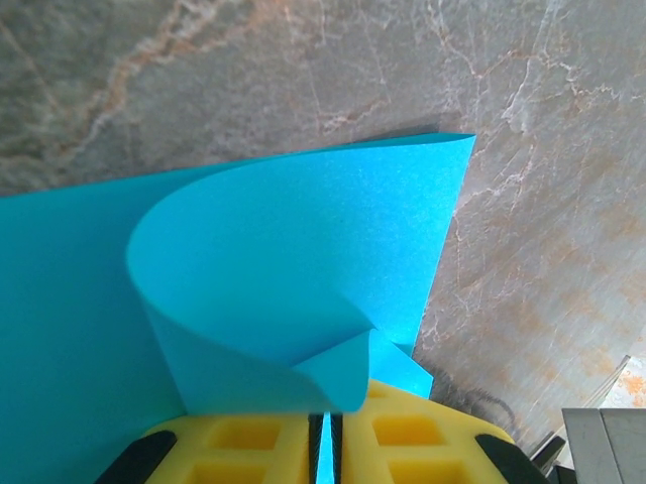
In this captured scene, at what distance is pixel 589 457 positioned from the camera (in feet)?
0.326

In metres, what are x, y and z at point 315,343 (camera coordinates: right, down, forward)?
(-0.001, 0.021, 0.084)

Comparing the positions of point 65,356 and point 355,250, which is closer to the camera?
point 65,356

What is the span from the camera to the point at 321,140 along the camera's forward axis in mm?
62

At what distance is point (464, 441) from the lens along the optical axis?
0.061 metres

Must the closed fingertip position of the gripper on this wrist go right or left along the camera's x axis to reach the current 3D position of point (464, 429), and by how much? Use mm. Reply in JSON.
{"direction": "right", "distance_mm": 23}

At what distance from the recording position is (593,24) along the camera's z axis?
0.095 meters

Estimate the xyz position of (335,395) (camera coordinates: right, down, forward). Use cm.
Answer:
(0.3, 2.9, 7.6)

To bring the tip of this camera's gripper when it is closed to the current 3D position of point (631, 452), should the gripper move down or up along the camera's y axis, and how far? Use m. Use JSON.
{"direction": "down", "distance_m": 0.017}

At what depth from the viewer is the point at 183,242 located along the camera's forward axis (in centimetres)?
5.6

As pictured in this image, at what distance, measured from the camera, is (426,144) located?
0.239 ft

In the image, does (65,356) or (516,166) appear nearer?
(65,356)

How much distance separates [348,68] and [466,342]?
0.112m

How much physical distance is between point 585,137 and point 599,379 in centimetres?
45.7

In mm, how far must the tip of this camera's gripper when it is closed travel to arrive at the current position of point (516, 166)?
75

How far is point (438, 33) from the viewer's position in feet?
0.217

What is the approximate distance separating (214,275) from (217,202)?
0.012 meters

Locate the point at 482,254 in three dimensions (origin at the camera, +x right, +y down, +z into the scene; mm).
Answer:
(48, 3, 115)

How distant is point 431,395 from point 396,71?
4.62 inches

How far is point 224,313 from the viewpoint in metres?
0.066

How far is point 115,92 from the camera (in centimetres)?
4.2

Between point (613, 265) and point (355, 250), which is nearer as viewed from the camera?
point (355, 250)

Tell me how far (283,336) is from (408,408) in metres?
0.027

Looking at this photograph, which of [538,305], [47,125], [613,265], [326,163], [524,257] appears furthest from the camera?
[613,265]

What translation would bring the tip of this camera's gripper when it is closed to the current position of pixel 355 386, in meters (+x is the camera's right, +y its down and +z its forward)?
(0.006, -0.006, -0.014)

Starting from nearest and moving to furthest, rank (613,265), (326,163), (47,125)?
(47,125), (326,163), (613,265)
